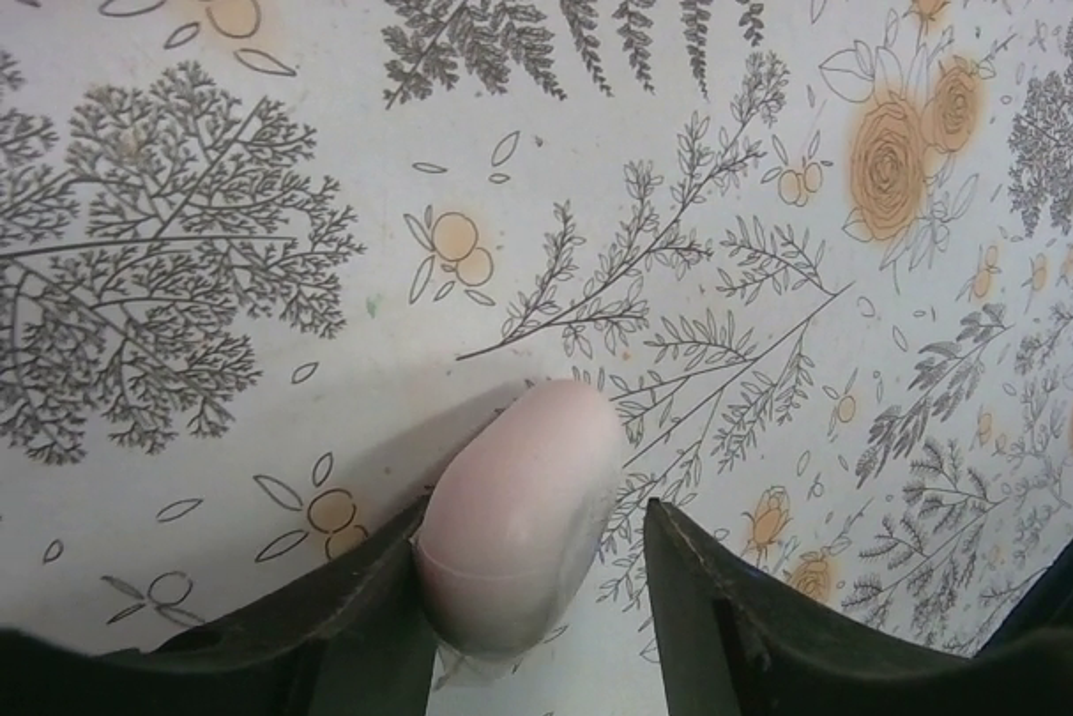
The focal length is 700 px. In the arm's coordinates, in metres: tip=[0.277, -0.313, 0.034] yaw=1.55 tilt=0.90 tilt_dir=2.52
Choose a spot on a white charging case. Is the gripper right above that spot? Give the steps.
White charging case: at (552, 467)
Where the gripper would land: (508, 498)
Gap right in the picture: about -0.012 m (as if seen from straight overhead; perspective puts the point's pixel right of the landing spot)
Gap up in the picture: about 0.016 m
Picture right, in the arm's axes = (cos(yaw), sin(yaw)) = (cos(1.55), sin(1.55)) = (0.021, 1.000)
Picture up, in the arm's axes = (-sin(yaw), cos(yaw)) = (-1.000, 0.021)
Move = gap right * picture right + gap up * picture up = -0.012 * (0.021, 1.000) + 0.016 * (-1.000, 0.021) = (-0.016, -0.012) m
New position = tip + move = (0.277, -0.313) + (-0.016, -0.012) = (0.261, -0.325) m
Length of the move = sqrt((-0.016)^2 + (-0.012)^2) = 0.02000 m
Lined up (within 0.02 m)? 0.02000 >= 0.02, so no
